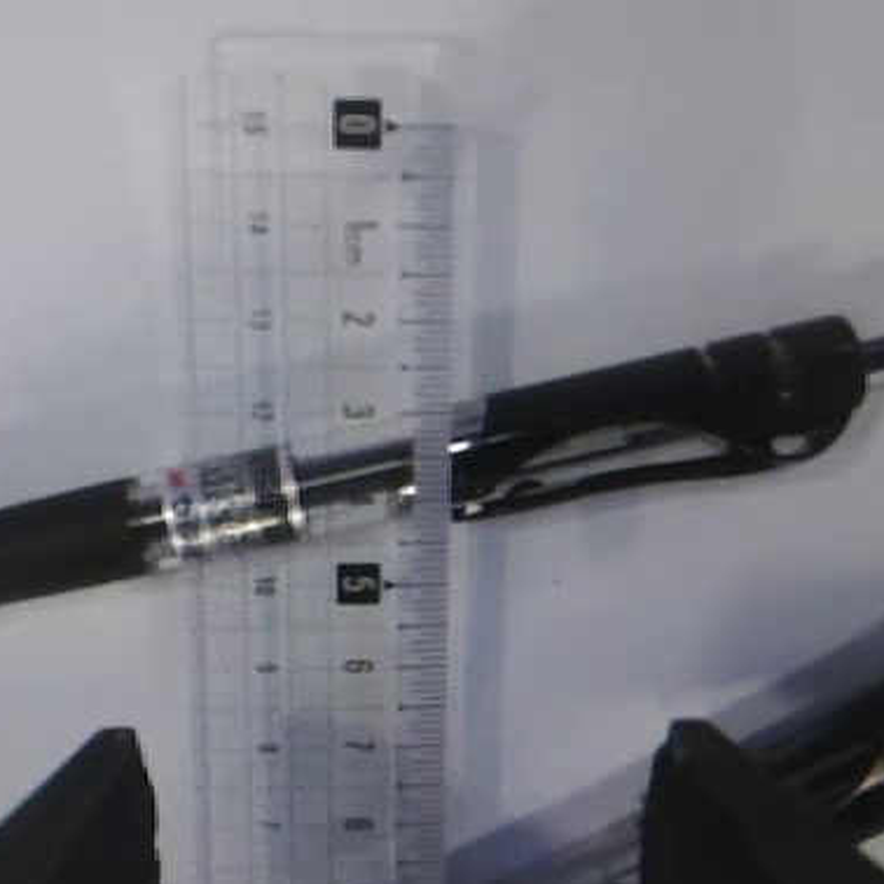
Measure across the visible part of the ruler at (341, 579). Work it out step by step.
True size ≈ 3.0 cm
Edge pixels: (198, 581), (446, 578)
Size in the image = √((446 − 198)² + (581 − 578)²) = 248 px
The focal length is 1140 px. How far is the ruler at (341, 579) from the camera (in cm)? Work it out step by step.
Depth = focal length × true size ÷ size in the image = 1140 × 3.0 ÷ 248 = 13.8 cm
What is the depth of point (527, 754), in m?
0.148
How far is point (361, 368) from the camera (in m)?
0.134
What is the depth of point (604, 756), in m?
0.149
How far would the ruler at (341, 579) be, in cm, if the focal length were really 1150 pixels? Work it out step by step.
Depth = focal length × true size ÷ size in the image = 1150 × 3.0 ÷ 248 = 13.9 cm
